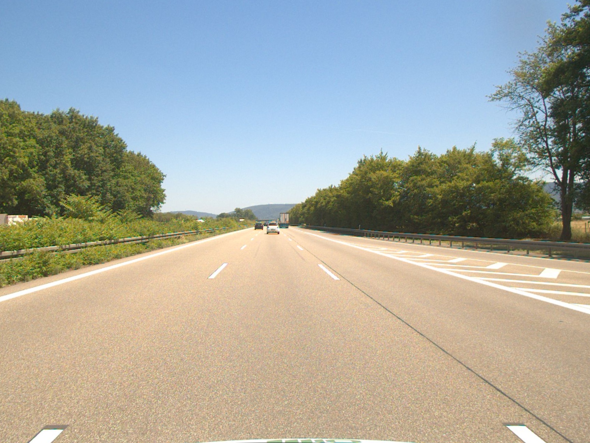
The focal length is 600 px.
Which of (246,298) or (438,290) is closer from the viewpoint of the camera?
(246,298)

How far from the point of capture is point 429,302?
11.6 metres

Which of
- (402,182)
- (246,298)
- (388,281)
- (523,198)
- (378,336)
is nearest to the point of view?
(378,336)

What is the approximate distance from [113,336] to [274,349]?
7.33 ft

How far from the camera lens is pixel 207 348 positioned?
7.20 meters

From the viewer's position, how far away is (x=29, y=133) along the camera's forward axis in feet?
260

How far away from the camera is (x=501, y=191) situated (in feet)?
187

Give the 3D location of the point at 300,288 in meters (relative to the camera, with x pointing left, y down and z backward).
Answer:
(-0.13, 1.50, -14.01)

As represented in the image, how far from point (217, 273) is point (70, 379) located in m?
12.1

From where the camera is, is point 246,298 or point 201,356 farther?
point 246,298

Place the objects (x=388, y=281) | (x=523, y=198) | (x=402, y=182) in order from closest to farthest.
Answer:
(x=388, y=281)
(x=523, y=198)
(x=402, y=182)

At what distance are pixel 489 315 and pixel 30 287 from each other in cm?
995

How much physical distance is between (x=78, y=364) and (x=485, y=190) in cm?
5633

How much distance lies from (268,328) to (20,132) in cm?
7791

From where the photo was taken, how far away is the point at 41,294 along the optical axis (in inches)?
491

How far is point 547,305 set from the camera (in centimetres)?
1140

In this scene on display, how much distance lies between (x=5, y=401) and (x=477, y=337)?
19.1 ft

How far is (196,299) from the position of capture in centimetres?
1177

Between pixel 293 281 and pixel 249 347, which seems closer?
pixel 249 347

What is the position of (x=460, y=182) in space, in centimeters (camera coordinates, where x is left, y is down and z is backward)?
(-1673, -380, -6081)

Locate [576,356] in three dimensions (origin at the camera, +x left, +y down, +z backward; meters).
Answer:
(-3.24, 1.48, -6.93)

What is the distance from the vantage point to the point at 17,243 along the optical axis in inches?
621

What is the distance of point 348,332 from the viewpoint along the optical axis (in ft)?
27.7
